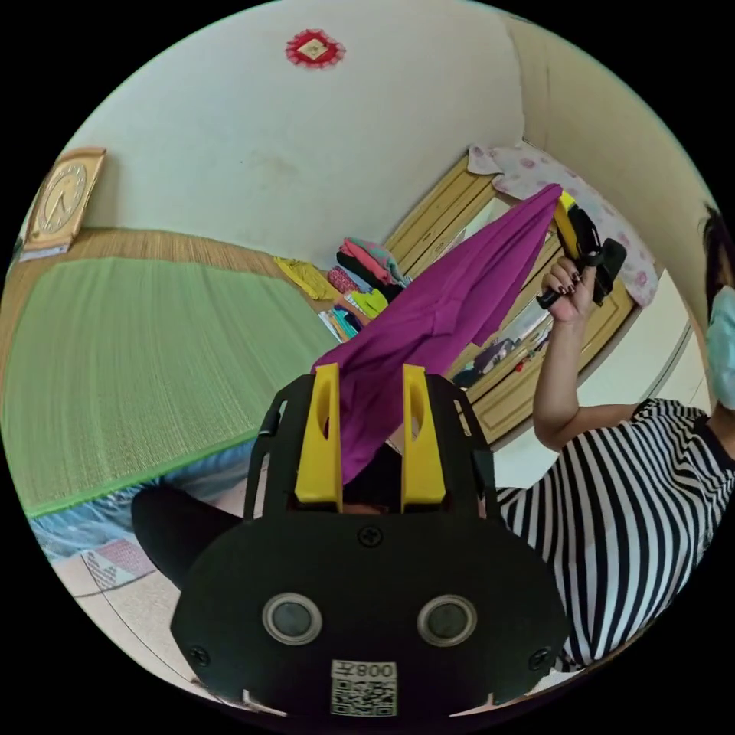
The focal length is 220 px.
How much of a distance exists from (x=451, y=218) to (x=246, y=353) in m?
1.63

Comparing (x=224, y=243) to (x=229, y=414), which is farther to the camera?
(x=224, y=243)

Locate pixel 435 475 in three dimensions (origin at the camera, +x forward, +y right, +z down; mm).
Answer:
(67, 22, 35)

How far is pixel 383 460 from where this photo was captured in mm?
463

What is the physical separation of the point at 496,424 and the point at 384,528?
1.66 meters

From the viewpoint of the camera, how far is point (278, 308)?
28.80 inches

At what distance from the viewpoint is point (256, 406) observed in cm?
43.1

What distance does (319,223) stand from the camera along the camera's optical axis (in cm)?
107.0

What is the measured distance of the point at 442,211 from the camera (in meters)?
1.31

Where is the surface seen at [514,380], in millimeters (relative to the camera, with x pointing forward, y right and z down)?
(1316, 1007, 41)

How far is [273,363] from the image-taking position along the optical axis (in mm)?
553

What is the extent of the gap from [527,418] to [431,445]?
66.32 inches

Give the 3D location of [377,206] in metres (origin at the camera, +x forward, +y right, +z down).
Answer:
(1.216, 0.054, -1.147)

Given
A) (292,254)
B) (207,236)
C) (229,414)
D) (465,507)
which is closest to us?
(465,507)

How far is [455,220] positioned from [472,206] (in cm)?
19.4

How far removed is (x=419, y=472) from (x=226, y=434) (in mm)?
406

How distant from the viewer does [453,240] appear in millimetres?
1321

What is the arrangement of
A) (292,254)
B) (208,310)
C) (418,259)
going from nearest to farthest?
(208,310) < (292,254) < (418,259)

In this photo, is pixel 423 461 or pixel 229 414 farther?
pixel 229 414

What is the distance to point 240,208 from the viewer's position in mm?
700

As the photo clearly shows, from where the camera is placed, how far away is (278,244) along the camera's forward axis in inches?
39.53

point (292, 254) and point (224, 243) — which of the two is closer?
point (224, 243)

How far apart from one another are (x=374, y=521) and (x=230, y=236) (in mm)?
1210
